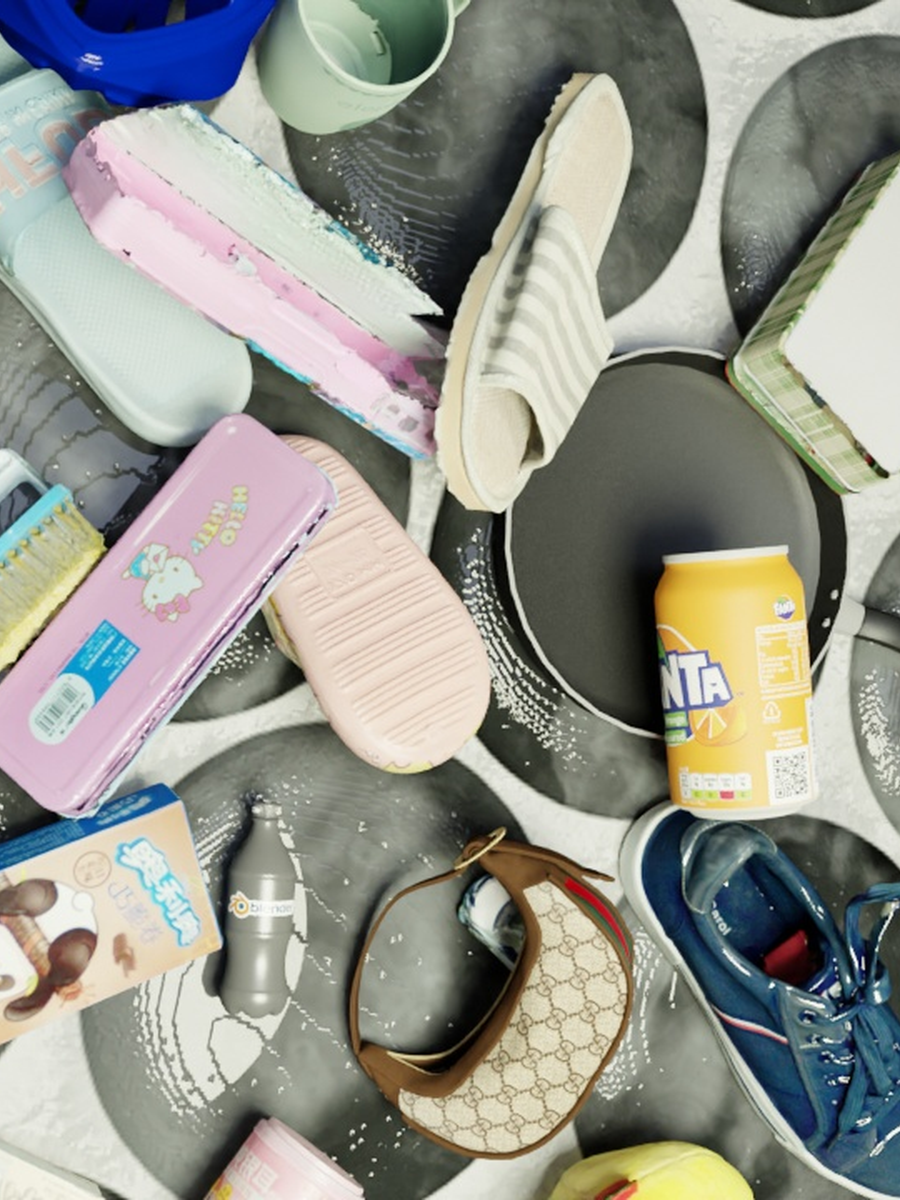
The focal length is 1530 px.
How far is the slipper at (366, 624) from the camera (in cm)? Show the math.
Edges: (281, 437), (468, 739)
Actual span parallel to the image plane ≈ 18.6 cm
Span in pixels = sqrt((468 - 281)^2 + (739 - 437)^2) = 355 px
Distance from the camera = focal length * actual span / span in pixels = 1530 * 18.6 / 355 = 80.2 cm
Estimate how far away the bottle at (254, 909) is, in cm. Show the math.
Edges: (267, 799), (251, 1019)
Actual span parallel to the image plane ≈ 11.5 cm
Span in pixels = sqrt((267 - 251)^2 + (1019 - 799)^2) = 221 px
Distance from the camera = focal length * actual span / span in pixels = 1530 * 11.5 / 221 = 79.6 cm
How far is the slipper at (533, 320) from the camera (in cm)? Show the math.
Edges: (627, 112), (450, 488)
Actual span parallel to the image plane ≈ 22.2 cm
Span in pixels = sqrt((627 - 450)^2 + (488 - 112)^2) = 416 px
Distance from the camera = focal length * actual span / span in pixels = 1530 * 22.2 / 416 = 81.6 cm
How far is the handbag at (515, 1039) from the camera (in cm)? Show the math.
Edges: (500, 828), (500, 1159)
Actual span parallel to the image plane ≈ 17.6 cm
Span in pixels = 1159 - 828 = 331 px
Distance from the camera = focal length * actual span / span in pixels = 1530 * 17.6 / 331 = 81.4 cm
